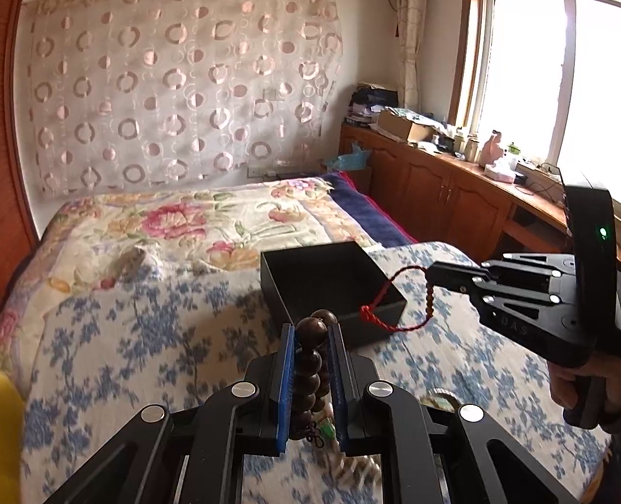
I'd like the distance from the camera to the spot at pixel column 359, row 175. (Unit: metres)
1.978 metres
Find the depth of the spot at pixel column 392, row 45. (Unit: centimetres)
197.0 centimetres
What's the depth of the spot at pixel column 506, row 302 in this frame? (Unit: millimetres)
161 millimetres
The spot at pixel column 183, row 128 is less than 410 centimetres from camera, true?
yes
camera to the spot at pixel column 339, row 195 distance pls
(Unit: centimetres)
143.1 centimetres
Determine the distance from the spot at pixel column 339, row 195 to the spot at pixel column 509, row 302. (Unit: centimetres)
131.0 centimetres
